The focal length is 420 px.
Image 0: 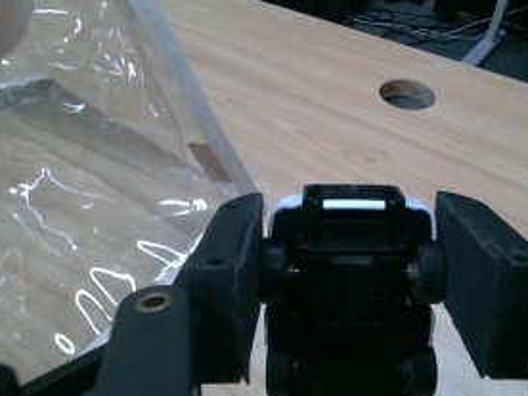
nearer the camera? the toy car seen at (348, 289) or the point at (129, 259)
the toy car seen at (348, 289)
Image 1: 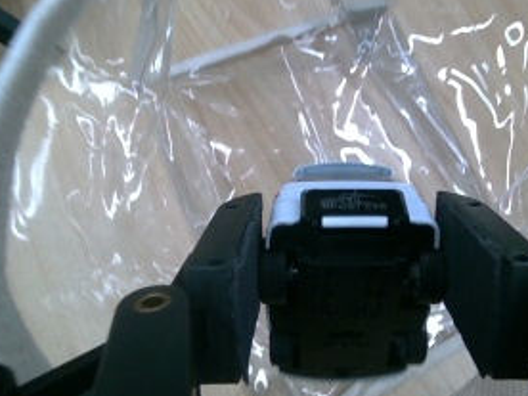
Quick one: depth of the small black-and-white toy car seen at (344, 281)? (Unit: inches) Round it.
~4 inches
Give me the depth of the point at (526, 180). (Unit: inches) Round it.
~11 inches
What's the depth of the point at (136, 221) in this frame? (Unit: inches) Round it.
~10 inches
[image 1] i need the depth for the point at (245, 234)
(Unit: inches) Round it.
~3 inches
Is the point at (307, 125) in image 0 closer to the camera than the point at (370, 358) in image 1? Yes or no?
no
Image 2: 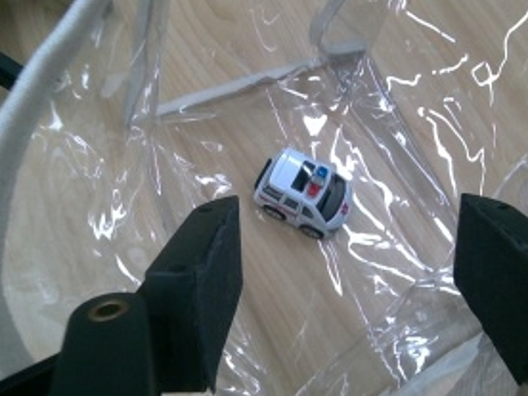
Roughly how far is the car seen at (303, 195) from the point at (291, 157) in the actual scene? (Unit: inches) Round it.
~1 inch
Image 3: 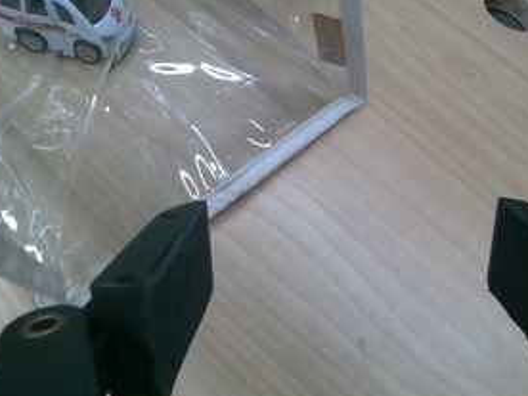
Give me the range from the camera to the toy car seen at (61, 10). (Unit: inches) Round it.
~9 inches
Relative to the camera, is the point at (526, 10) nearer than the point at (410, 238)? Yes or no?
no
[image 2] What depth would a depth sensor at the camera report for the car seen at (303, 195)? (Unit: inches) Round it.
~10 inches
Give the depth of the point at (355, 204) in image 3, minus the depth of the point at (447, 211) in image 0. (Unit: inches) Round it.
5 inches
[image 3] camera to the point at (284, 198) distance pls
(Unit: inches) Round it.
~9 inches
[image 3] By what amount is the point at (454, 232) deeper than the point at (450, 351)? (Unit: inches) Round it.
~1 inch
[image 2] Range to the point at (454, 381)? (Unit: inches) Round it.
~10 inches
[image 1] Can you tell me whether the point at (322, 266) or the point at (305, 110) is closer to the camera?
the point at (322, 266)
